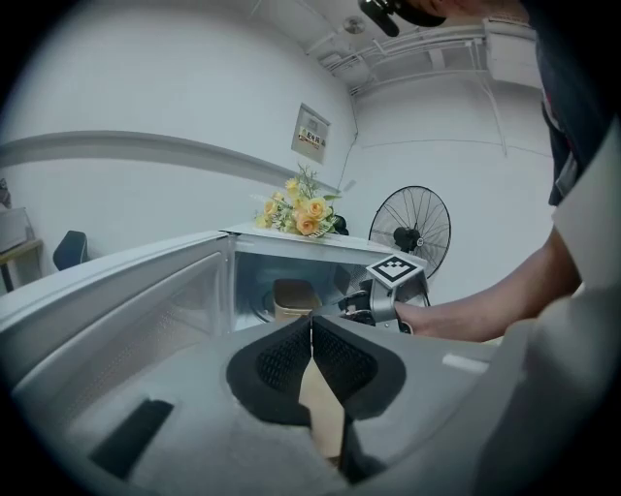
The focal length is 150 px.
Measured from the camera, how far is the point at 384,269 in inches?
8.29

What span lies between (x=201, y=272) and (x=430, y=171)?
1.813m

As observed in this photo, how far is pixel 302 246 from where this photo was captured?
25.6 cm

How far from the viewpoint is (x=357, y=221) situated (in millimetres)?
1732

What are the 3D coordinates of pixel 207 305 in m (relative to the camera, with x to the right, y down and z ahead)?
(-0.144, 0.083, 0.173)

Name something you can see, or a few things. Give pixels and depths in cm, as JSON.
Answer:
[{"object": "food container", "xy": [291, 299], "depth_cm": 34.2}]

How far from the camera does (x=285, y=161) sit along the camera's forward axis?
1211mm

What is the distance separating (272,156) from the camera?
111.8cm

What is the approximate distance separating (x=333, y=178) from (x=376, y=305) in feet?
5.769

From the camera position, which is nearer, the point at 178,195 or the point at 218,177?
the point at 178,195

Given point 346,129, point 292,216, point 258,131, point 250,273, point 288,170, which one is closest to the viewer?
point 292,216

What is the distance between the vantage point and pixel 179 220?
887mm

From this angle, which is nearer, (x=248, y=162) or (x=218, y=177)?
(x=218, y=177)

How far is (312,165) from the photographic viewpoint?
1.420 m

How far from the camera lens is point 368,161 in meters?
1.571

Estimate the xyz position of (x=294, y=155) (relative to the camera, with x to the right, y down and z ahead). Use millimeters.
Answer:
(-144, -864, 1249)

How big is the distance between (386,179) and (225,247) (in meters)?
1.752

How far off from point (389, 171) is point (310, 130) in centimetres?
96.9
